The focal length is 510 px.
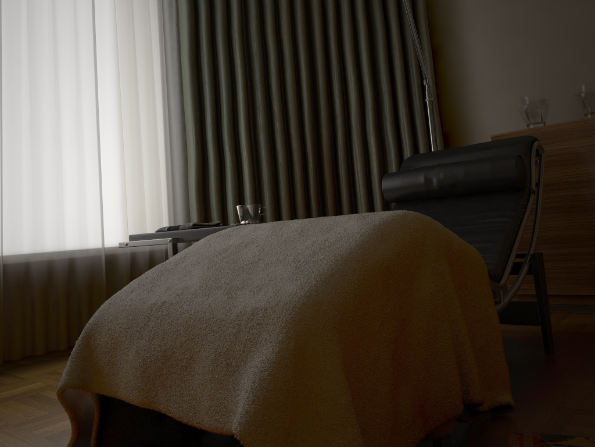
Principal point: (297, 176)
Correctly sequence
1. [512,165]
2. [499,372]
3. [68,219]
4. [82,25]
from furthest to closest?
[82,25] → [68,219] → [512,165] → [499,372]

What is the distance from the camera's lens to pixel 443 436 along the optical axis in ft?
3.42

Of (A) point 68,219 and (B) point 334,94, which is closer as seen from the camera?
(A) point 68,219

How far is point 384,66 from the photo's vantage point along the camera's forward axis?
10.2 ft

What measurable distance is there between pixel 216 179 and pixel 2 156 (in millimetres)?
1066

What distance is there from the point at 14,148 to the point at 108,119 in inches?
20.1

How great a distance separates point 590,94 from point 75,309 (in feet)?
8.69

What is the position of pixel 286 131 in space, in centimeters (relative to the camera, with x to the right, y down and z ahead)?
(-6, -27, 306)

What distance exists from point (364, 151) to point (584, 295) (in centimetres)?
138

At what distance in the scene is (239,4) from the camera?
3.01 meters

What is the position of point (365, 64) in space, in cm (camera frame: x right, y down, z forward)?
(41, -68, 310)

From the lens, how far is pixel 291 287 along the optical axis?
34.5 inches

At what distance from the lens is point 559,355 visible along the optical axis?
5.64 feet

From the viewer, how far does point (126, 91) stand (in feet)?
9.07

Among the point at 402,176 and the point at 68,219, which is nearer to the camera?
the point at 402,176

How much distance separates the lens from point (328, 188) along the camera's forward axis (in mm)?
3023

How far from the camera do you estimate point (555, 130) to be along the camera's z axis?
2472mm

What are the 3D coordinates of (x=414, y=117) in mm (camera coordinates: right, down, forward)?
(705, -360, 3089)

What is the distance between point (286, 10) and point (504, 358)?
236 cm

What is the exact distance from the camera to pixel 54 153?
94.1 inches

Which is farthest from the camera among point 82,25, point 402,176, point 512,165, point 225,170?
point 225,170

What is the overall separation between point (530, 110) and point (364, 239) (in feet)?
6.59

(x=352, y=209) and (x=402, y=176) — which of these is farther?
(x=352, y=209)
